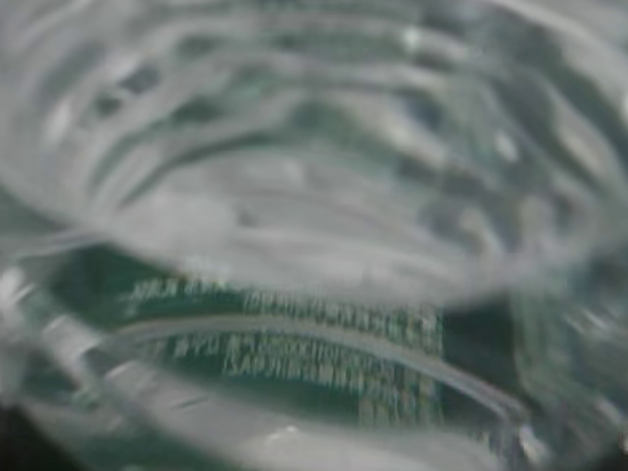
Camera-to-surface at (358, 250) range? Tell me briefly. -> That's 0.208m.
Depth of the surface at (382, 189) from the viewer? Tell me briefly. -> About 0.232m.
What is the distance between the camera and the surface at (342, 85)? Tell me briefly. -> Approximately 0.276m.
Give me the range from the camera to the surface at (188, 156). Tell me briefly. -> Approximately 0.233m.
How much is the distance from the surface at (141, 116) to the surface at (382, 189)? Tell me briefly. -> Roughly 0.080m in a straight line.
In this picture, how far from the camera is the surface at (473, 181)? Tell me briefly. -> Approximately 0.242m.
